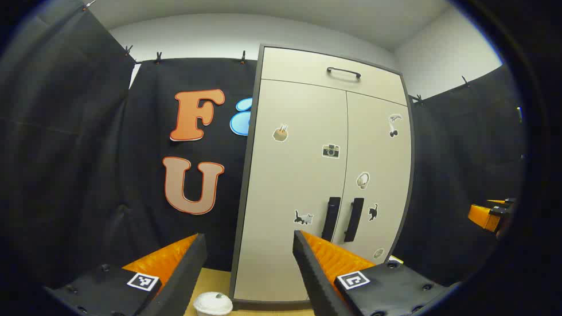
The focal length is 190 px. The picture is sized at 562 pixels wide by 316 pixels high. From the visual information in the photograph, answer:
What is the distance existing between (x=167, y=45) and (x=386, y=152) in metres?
1.587

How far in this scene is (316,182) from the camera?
0.482 meters

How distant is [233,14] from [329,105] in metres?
1.498

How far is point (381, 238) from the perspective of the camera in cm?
51.0

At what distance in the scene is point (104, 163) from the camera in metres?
0.623

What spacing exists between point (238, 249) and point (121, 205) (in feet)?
2.776

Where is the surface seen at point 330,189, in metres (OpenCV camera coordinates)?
(0.138, 0.097, 0.484)

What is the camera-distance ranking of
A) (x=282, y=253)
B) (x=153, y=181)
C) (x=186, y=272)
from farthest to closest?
(x=153, y=181) > (x=282, y=253) > (x=186, y=272)

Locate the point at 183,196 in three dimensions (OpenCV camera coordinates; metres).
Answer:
(-0.529, 0.251, 0.893)

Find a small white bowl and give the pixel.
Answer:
(213,305)

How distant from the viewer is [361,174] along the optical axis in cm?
49.9

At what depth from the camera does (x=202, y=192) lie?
916mm

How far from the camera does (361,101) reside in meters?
0.522

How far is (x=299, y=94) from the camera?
0.500 m

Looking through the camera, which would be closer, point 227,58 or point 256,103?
point 256,103

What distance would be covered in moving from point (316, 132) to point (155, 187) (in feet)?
3.070

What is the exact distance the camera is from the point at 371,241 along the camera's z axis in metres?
0.503

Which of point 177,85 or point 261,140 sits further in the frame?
point 177,85
